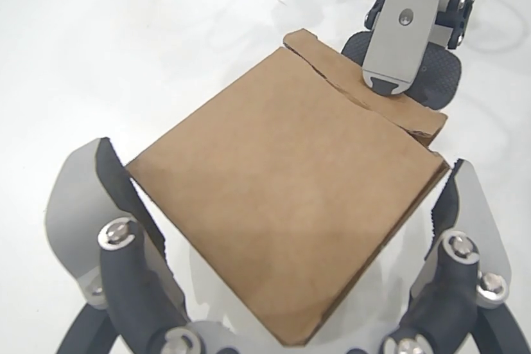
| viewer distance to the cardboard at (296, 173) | 110 mm. |
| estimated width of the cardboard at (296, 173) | 94 mm. |
